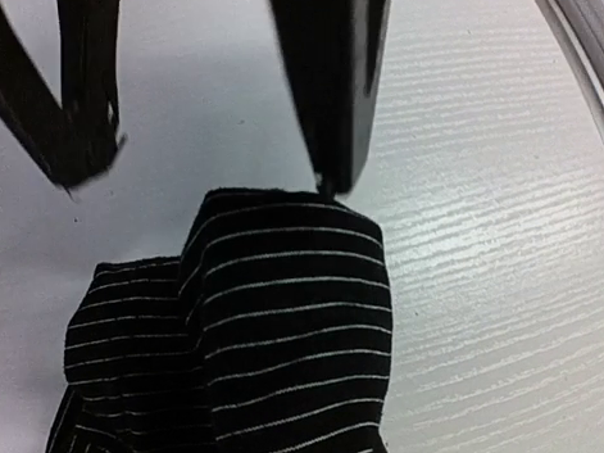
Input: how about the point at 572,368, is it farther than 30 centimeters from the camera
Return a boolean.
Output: False
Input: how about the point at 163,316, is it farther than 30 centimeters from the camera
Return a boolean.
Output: False
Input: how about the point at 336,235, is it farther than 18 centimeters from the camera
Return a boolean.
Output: False
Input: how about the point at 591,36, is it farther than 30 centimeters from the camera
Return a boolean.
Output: False
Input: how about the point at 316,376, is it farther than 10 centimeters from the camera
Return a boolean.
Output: False
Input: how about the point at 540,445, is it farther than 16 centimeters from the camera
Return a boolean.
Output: False
